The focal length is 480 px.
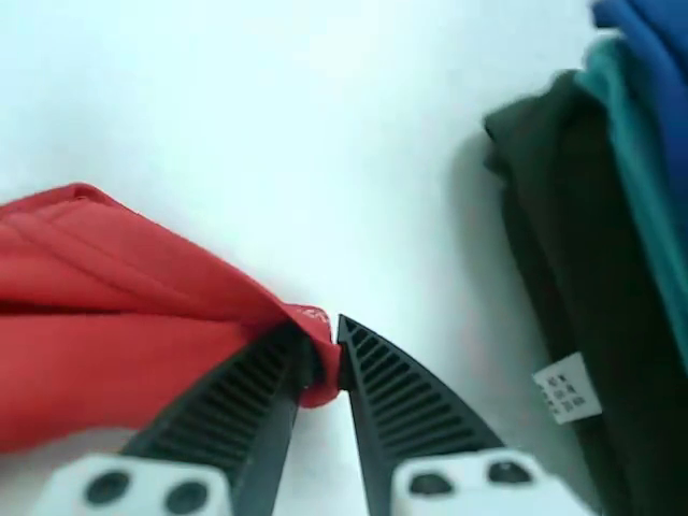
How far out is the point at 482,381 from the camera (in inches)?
5.33

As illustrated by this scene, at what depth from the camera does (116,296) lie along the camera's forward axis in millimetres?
136

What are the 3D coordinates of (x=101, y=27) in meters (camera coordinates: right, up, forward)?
(-0.080, 0.073, 0.153)

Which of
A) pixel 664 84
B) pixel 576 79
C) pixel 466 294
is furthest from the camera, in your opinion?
pixel 466 294

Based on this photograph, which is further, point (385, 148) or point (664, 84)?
point (385, 148)

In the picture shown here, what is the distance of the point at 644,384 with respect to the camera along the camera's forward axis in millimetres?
106

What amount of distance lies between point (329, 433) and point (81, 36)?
5.68 inches

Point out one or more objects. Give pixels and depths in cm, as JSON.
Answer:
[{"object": "dark green shirt", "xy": [560, 270], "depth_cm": 11.3}]

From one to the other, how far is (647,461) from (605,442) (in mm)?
12

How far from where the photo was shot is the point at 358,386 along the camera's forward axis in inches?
4.00

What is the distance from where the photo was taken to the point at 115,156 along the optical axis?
0.485 feet

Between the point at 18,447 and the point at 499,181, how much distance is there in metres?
0.156

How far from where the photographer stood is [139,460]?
76mm

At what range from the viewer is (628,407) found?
107 millimetres

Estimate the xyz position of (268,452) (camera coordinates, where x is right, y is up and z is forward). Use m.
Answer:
(-0.017, -0.037, 0.094)

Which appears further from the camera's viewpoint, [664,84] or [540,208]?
[540,208]

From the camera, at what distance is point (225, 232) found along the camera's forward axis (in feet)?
0.471

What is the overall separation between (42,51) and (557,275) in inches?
6.56
